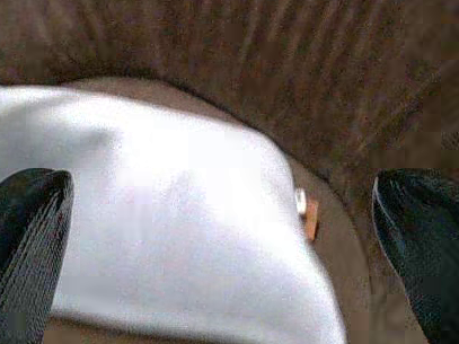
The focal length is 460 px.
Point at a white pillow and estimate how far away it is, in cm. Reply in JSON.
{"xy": [186, 245], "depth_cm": 37.2}
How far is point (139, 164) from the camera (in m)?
0.409
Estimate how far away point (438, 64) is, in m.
0.432
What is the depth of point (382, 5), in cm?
46.5
